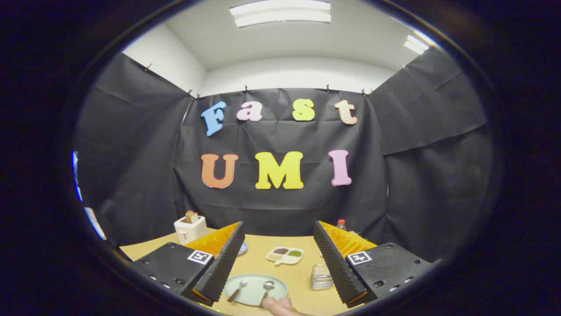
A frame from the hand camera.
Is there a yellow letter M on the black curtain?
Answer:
Yes, there is.
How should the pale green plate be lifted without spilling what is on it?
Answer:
Hold it by the rim and keep it level so the utensils don't slide off.
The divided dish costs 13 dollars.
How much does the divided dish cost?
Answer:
The divided dish costs 13 dollars.
Can you tell how far point (x=275, y=156) is from the camera? Measure in centimeters. Leave out the unit.
Answer:
103.1
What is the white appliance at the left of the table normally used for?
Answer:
Toasting bread
Straight-line distance, the white toaster @ (x=190, y=229) to the spot @ (x=341, y=224)? Measure in centimeters. Leave out the unit.
Answer:
66.2
